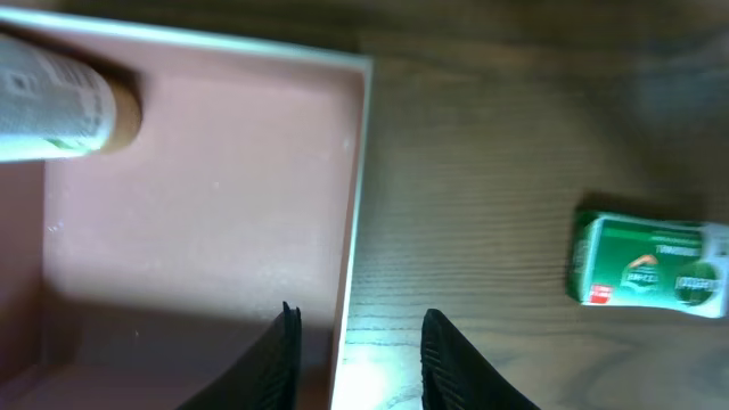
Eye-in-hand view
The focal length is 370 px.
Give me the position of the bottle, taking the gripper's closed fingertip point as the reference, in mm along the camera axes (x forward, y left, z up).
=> 68, 129, 77
